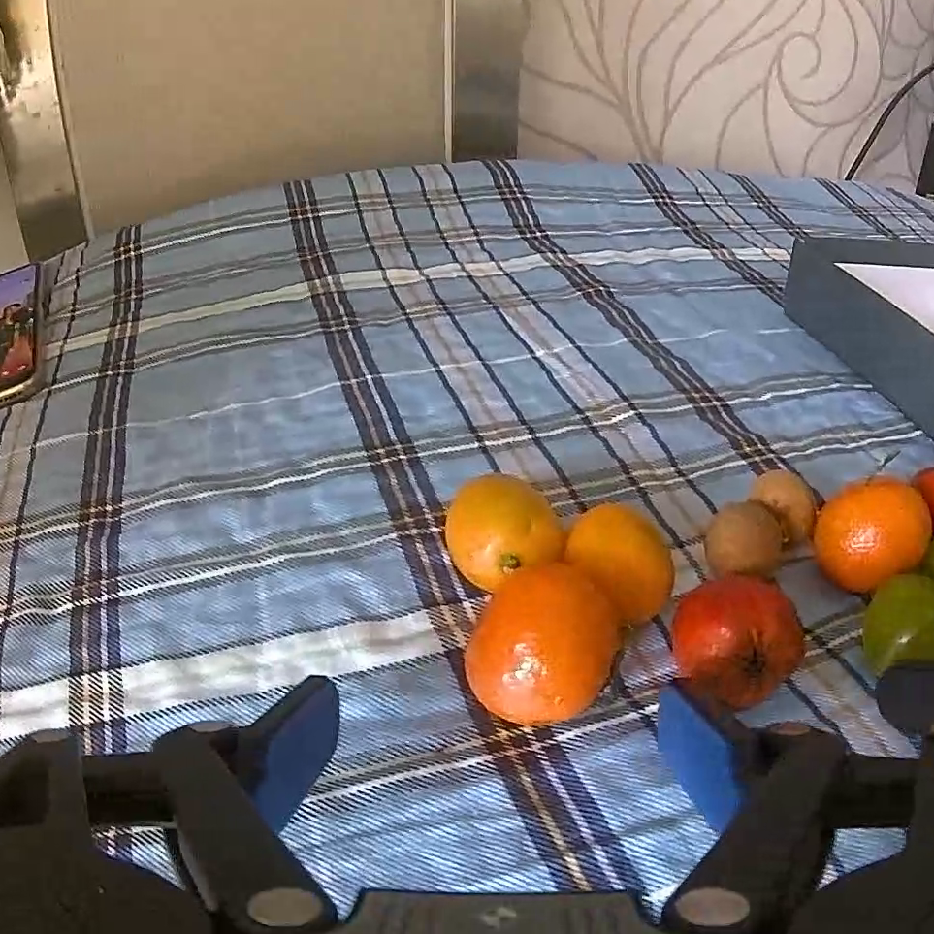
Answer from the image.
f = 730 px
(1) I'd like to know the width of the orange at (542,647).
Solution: 32 millimeters
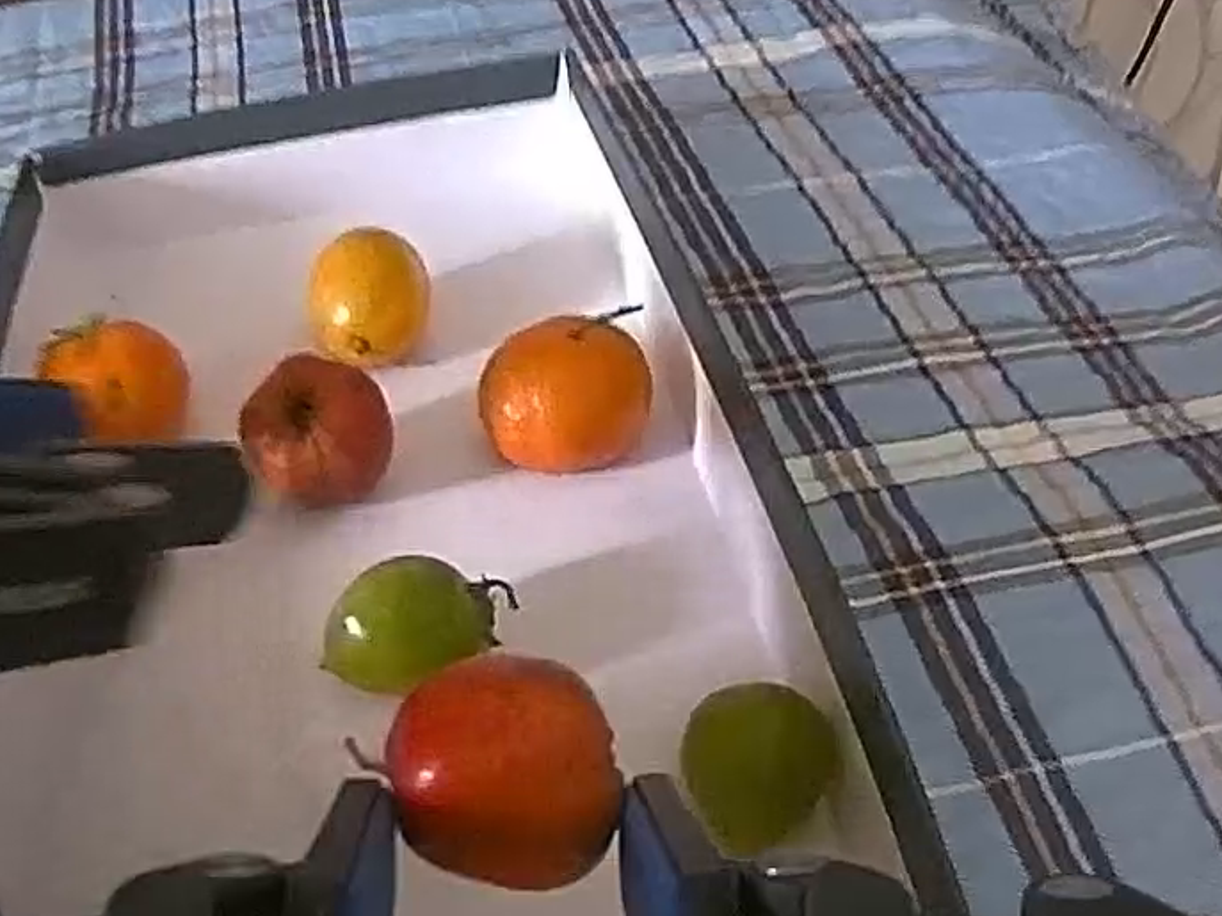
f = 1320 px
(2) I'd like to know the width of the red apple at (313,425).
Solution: 33 millimeters
